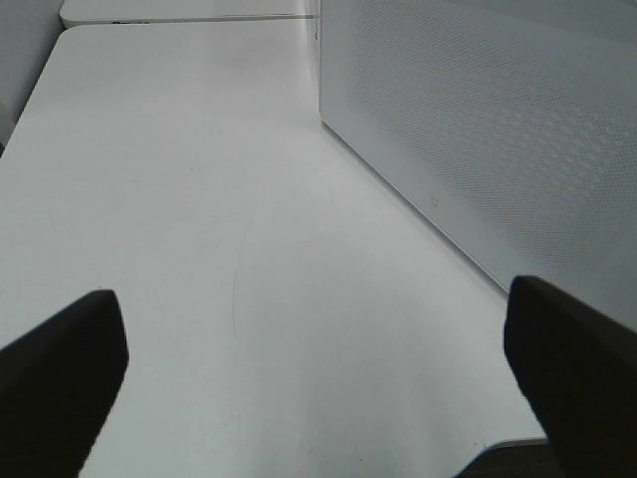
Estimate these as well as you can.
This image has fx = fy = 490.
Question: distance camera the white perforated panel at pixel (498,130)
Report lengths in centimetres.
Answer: 33.1 centimetres.

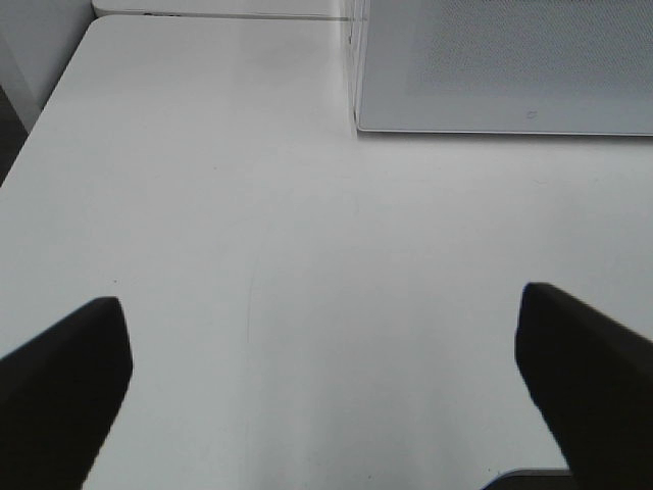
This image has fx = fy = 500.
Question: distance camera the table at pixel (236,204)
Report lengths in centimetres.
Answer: 46.4 centimetres.

